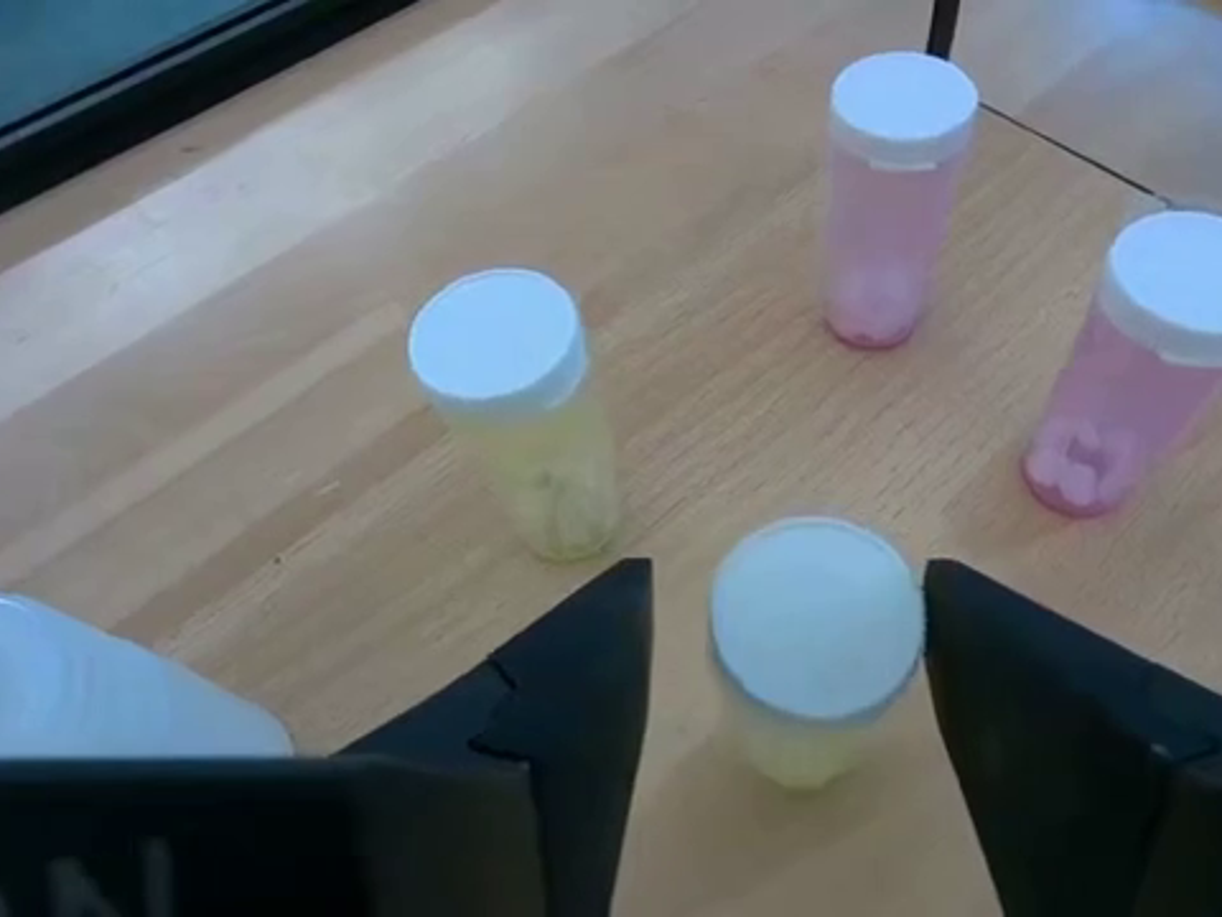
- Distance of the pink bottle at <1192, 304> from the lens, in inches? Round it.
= 5
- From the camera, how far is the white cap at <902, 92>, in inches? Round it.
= 6
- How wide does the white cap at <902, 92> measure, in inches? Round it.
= 1
